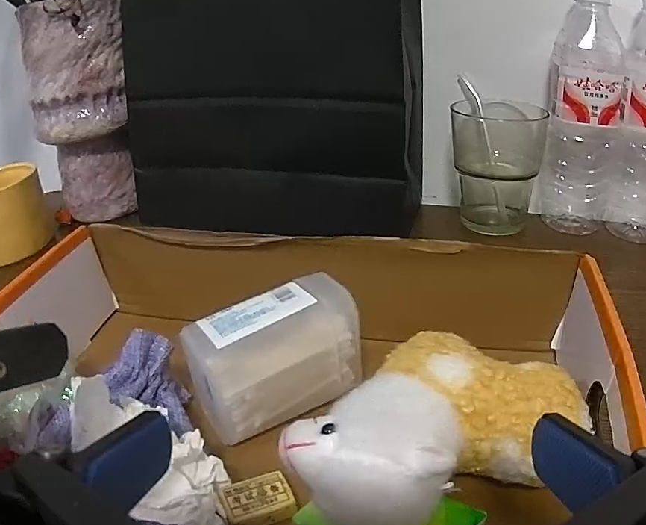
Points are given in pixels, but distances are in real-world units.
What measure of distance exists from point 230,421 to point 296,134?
25.0 centimetres

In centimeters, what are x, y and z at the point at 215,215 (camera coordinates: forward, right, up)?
(48.9, -9.7, 4.2)

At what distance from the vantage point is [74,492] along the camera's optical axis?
7.3 centimetres

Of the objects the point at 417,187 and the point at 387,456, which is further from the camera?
the point at 417,187

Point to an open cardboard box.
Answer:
[353, 270]

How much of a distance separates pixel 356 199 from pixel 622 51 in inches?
10.26

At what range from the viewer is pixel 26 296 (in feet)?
0.994

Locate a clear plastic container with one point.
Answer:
(271,356)

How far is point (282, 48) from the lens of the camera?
1.338 ft

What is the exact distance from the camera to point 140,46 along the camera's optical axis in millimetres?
440

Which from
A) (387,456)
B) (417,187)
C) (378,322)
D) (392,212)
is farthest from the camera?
(417,187)

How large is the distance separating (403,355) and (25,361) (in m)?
0.155

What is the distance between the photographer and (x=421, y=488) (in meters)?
0.176

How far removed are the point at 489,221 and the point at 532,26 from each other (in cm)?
18.4

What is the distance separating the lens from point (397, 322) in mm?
337

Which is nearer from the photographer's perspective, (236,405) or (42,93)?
(236,405)

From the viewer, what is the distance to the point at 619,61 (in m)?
0.390

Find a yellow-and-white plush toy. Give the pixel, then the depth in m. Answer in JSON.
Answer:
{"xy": [427, 420], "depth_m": 0.197}

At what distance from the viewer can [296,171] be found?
0.450 meters

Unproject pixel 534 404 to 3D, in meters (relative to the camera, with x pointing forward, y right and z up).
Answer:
(0.214, 0.088, -0.059)
